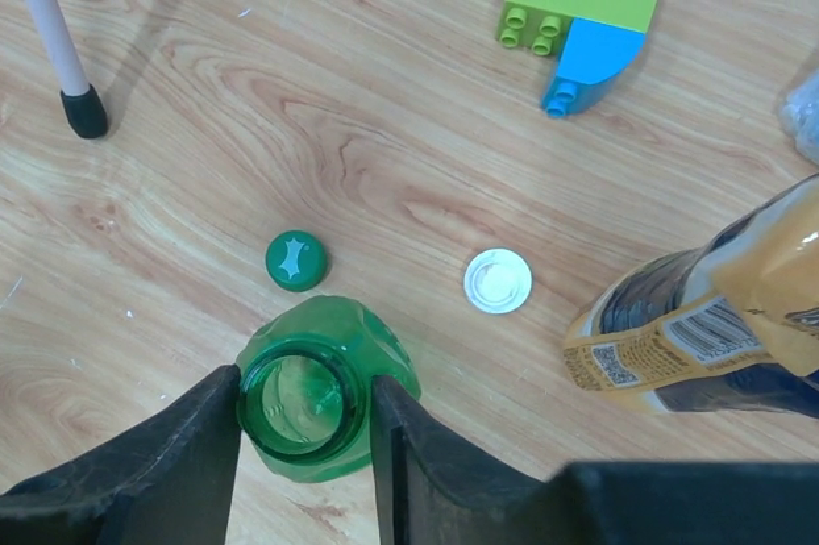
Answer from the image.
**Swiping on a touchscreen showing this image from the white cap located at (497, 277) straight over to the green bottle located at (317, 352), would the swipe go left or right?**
left

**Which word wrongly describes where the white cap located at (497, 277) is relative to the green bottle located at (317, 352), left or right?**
left

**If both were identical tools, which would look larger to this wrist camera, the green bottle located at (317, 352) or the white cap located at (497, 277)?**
the green bottle

